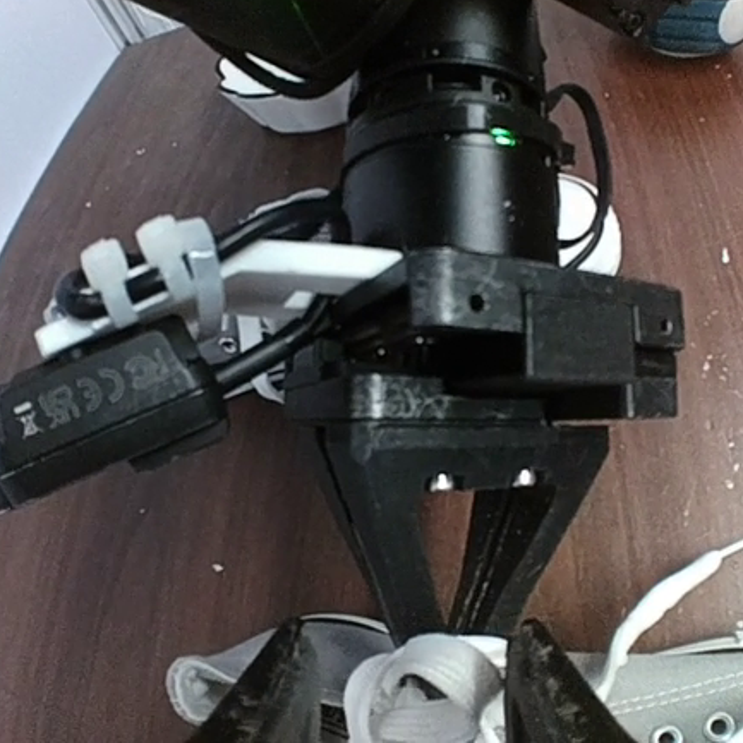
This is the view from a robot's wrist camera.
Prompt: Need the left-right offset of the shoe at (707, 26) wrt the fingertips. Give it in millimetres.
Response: Close to 174mm to the right.

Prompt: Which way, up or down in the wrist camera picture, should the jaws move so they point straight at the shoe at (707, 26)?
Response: Up, as the camera sees it.

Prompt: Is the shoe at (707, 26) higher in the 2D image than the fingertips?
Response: Yes.

